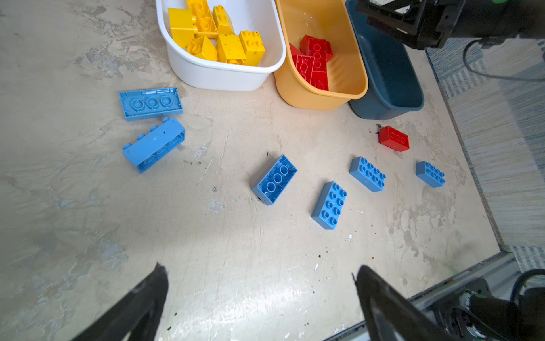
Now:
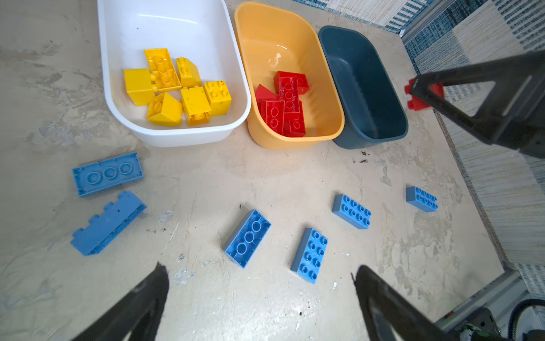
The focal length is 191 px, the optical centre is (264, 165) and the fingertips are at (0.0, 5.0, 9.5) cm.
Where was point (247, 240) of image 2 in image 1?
[276, 180]
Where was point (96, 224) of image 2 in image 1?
[142, 142]
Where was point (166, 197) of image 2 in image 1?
[201, 134]
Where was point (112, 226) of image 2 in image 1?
[157, 147]
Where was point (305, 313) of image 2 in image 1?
[323, 257]
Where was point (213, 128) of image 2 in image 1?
[252, 68]
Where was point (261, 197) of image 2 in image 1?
[286, 149]
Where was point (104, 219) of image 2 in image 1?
[150, 138]
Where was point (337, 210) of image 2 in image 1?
[354, 171]
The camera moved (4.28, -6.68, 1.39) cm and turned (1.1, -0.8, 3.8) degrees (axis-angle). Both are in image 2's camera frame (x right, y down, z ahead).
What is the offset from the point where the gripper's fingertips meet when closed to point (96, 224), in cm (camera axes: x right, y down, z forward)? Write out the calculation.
In image 1: (142, 142)
Lens distortion: small
Without the rotation = (142, 142) rotated by (-1.1, 0.8, -3.8) degrees = (145, 154)
Parallax in y = 154 - 224 = -70 px
Pixels from centre = 154 - 165 = -11 px
Depth = (focal length · move down - pixels from centre · move ahead) / parallax = (191 · (-6.68) - (-11) · 1.39) / (-70) = (-1275.88 - (-15.29)) / (-70) = -1260.59 / (-70) = 18.0 cm
Right of the camera ≈ -15.9 cm
Down from the camera ≈ 5.2 cm
Offset = (right, down, depth) - fingertips = (-15.9, 5.2, 18.0) - (0.0, 5.0, 9.5) = (-15.9, 0.2, 8.5) cm
Would closing now pinch that exact spot? no
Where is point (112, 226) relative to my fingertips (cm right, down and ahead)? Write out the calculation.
In image 1: (157, 147)
Lens distortion: small
Without the rotation = (157, 147) rotated by (-1.1, 0.8, -3.8) degrees = (160, 158)
Parallax in y = 158 - 226 = -68 px
Pixels from centre = 158 - 165 = -7 px
Depth = (focal length · move down - pixels from centre · move ahead) / parallax = (191 · (-6.68) - (-7) · 1.39) / (-68) = (-1275.88 - (-9.73)) / (-68) = -1266.15 / (-68) = 18.6 cm
Right of the camera ≈ -14.8 cm
Down from the camera ≈ 5.6 cm
Offset = (right, down, depth) - fingertips = (-14.8, 5.6, 18.6) - (0.0, 5.0, 9.5) = (-14.8, 0.6, 9.1) cm
Would closing now pinch that exact spot? no
